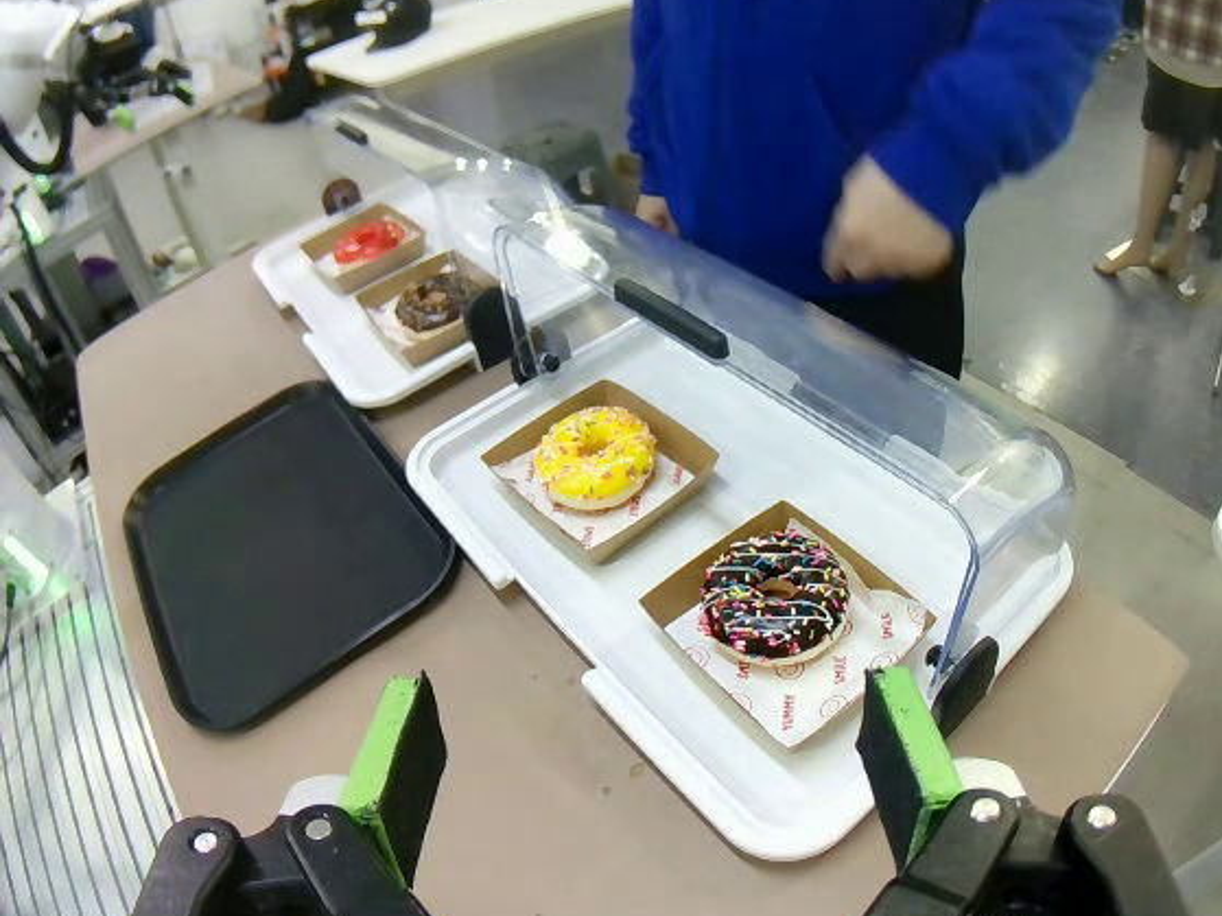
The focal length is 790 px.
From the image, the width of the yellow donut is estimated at 8.9 centimetres.
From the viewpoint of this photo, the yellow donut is 58.2 centimetres away.
